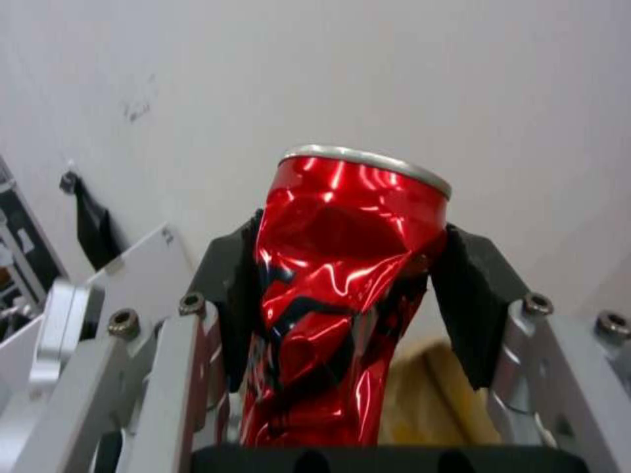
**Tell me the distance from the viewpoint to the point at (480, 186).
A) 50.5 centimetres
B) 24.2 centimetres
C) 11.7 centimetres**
A) 50.5 centimetres

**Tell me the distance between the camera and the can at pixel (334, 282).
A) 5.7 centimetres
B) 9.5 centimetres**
B) 9.5 centimetres

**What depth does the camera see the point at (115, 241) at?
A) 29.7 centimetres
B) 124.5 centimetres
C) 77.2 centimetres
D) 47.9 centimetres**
B) 124.5 centimetres

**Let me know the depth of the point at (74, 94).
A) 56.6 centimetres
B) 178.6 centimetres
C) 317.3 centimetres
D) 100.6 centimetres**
D) 100.6 centimetres

